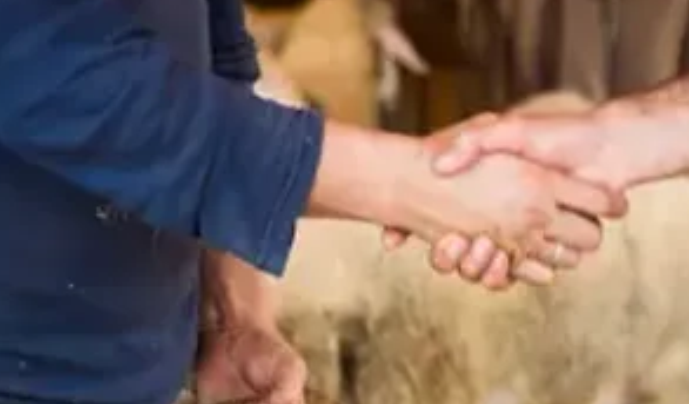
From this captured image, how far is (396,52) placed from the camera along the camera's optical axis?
476cm

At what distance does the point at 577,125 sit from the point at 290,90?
1855 millimetres

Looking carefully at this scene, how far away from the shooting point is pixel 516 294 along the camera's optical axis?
326 cm

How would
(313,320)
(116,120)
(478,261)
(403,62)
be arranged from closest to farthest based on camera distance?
(116,120) → (478,261) → (313,320) → (403,62)

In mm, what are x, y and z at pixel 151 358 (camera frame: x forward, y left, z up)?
(1624, 146, -119)

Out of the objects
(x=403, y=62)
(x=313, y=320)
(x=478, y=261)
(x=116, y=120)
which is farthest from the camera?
(x=403, y=62)

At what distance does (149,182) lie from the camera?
141cm

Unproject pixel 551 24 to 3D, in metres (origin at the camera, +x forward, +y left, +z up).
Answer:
(4.60, -0.45, 0.38)

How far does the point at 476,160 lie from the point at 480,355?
1.64 metres

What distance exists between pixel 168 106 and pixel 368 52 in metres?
3.35

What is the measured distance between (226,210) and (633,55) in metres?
3.20

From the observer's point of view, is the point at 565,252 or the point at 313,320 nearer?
the point at 565,252

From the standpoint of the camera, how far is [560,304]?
10.8ft

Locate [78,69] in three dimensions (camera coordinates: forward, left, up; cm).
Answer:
(138, 17, 8)

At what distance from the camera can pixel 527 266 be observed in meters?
1.68

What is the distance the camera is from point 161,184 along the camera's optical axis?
1.41m

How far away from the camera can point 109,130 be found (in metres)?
1.39

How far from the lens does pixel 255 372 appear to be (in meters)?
1.91

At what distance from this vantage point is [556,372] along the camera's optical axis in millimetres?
3326

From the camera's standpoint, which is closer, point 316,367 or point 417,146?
point 417,146

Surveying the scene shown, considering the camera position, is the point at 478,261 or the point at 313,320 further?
the point at 313,320

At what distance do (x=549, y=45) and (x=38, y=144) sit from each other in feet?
10.8

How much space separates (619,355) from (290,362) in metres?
1.53
